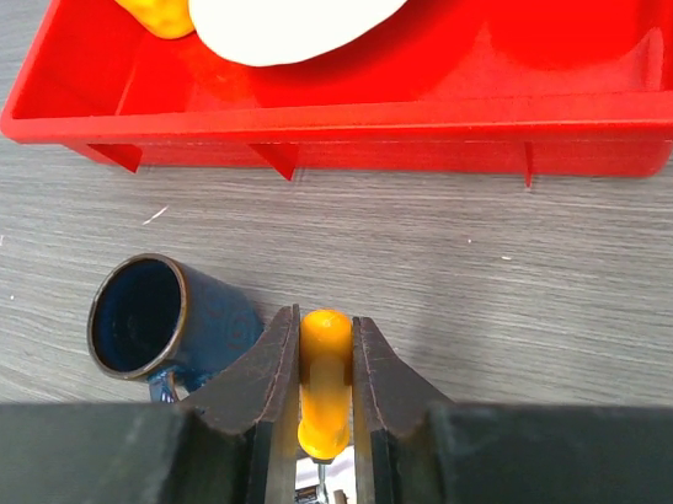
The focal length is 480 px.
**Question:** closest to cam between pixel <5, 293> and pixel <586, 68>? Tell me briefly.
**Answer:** Weighing pixel <5, 293> against pixel <586, 68> for camera distance, the nearer is pixel <586, 68>.

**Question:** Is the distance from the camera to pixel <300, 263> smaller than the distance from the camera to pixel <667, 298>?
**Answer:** No

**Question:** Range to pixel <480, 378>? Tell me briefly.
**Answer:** The z-distance from the camera to pixel <480, 378> is 23.5 cm.

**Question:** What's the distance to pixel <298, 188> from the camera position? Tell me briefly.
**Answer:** From the viewpoint of this photo, pixel <298, 188> is 31.9 cm away.

